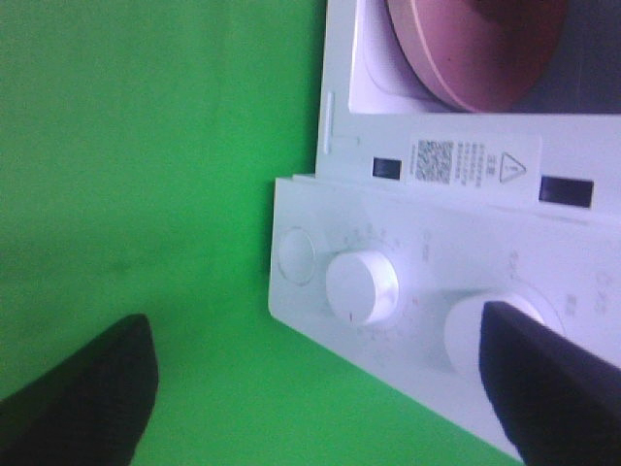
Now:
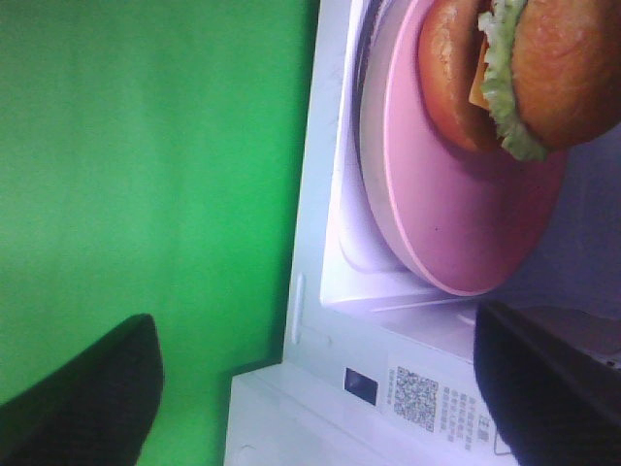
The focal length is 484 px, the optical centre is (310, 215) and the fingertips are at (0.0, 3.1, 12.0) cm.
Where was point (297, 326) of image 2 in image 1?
[328, 139]
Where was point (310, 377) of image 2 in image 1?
[342, 174]
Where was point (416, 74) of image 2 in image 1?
out of view
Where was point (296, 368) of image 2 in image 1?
[329, 172]
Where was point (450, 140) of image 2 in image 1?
out of view
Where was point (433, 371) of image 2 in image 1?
[449, 133]
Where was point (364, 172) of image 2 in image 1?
out of view
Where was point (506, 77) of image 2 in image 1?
out of view
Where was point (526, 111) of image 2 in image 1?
out of view
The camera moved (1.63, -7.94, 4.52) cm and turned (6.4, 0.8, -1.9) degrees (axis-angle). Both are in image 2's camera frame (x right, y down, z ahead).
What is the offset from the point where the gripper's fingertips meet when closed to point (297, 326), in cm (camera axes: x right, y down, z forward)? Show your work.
In image 1: (328, 139)
Lens distortion: small
With the camera's turn undone = (328, 139) rotated by (-6.4, -0.8, 1.9) degrees = (323, 194)
Shift in y = 194 - 326 = -132 px
Pixels from centre = 194 - 215 = -21 px
Depth = (focal length · move down - pixels from centre · move ahead) / shift = (484 · (-7.94) - (-21) · 4.52) / (-132) = (-3842.96 - (-94.92)) / (-132) = -3748.04 / (-132) = 28.4 cm
Right of the camera = (x - centre x) · depth / focal length = (297 - 310) · 28.4 / 484 = -0.8 cm
Down from the camera = (y - centre y) · depth / focal length = (326 - 215) · 28.4 / 484 = 6.5 cm
Offset = (right, down, depth) - fingertips = (-0.8, 6.5, 28.4) - (0.0, 3.1, 12.0) = (-0.8, 3.4, 16.4) cm
Between the fingers? no
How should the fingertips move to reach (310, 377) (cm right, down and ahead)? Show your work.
In image 1: (342, 174)
Lens distortion: small
With the camera's turn undone = (342, 174) rotated by (-6.4, -0.8, 1.9) degrees = (336, 229)
Shift in y = 229 - 377 = -148 px
Pixels from centre = 229 - 215 = 14 px
Depth = (focal length · move down - pixels from centre · move ahead) / shift = (484 · (-7.94) - 14 · 4.52) / (-148) = (-3842.96 - 63.28) / (-148) = -3906.24 / (-148) = 26.4 cm
Right of the camera = (x - centre x) · depth / focal length = (310 - 310) · 26.4 / 484 = 0.0 cm
Down from the camera = (y - centre y) · depth / focal length = (377 - 215) · 26.4 / 484 = 8.8 cm
Offset = (right, down, depth) - fingertips = (0.0, 8.8, 26.4) - (0.0, 3.1, 12.0) = (0.0, 5.7, 14.4) cm
Between the fingers? no
